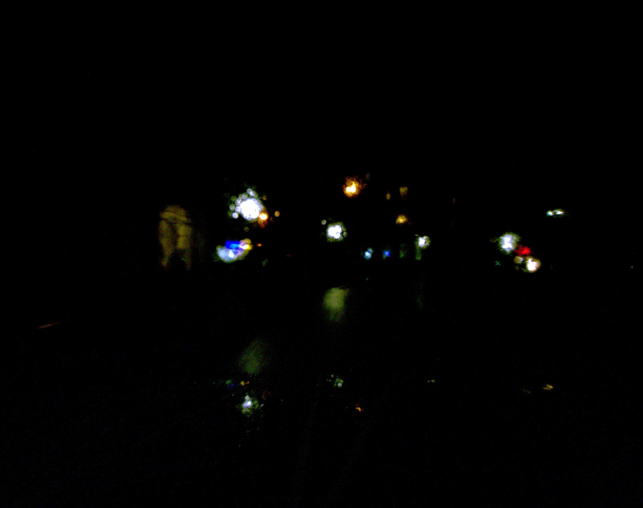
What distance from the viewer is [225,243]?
23682mm

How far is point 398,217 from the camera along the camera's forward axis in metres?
30.4

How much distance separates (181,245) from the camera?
472 inches

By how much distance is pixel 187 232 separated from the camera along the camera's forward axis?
10.1 meters

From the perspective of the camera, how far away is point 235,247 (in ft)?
84.2

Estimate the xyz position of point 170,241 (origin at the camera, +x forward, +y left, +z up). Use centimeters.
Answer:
(1431, 965, 93)

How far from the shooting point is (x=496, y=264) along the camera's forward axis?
119 ft

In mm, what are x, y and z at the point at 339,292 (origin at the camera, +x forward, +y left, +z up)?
(10251, -781, -1631)

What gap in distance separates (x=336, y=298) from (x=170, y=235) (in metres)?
11.9

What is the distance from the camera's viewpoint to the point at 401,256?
3671 centimetres

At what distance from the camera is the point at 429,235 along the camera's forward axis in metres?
31.9

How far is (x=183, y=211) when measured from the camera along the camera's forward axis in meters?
9.45

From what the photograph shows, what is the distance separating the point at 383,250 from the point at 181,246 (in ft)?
75.8

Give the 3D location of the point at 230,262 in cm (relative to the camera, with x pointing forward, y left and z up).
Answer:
(2530, 1031, -68)
